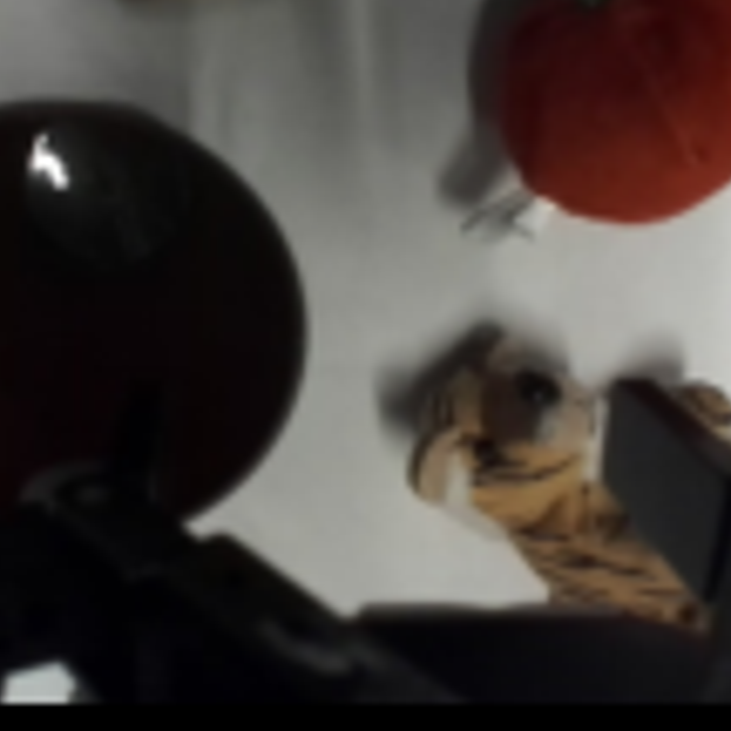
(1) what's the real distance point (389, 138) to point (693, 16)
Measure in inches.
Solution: 4
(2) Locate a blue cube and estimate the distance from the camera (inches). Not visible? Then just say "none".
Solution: none
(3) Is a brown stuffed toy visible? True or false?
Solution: true
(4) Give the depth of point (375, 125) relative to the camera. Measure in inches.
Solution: 11
